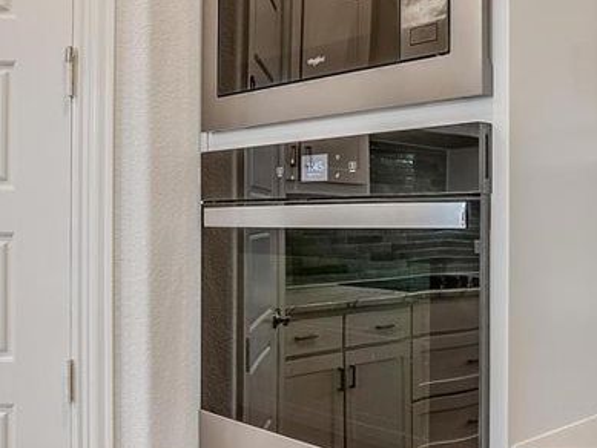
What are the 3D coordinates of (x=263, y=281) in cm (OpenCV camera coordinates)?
(-7, 11, 150)

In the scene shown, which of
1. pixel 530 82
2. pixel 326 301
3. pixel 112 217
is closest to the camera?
pixel 530 82

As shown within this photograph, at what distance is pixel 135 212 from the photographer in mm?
1618

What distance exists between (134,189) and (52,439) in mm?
546

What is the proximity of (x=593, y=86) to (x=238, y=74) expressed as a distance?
70cm

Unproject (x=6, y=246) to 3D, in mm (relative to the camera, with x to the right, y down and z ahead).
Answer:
(-600, 47, 1638)

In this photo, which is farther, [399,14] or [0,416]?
[0,416]

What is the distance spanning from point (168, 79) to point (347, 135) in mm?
522

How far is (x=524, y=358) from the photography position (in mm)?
1117

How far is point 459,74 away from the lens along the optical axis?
1127 mm

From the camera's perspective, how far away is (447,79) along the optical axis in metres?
1.14

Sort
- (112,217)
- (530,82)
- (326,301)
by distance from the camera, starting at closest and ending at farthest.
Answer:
(530,82) → (326,301) → (112,217)

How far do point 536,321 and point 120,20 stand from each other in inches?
41.4

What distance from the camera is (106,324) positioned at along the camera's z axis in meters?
1.61

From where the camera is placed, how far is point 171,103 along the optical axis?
1655 millimetres

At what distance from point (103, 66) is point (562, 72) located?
3.06 ft

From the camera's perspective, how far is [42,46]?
164 centimetres

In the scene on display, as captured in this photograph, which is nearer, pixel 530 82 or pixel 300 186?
pixel 530 82

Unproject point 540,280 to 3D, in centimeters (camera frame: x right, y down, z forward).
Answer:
(38, 9, 115)

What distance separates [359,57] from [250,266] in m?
0.48

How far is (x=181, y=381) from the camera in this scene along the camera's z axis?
1663mm

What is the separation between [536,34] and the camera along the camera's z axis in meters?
1.15

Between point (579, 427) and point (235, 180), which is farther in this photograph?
point (235, 180)
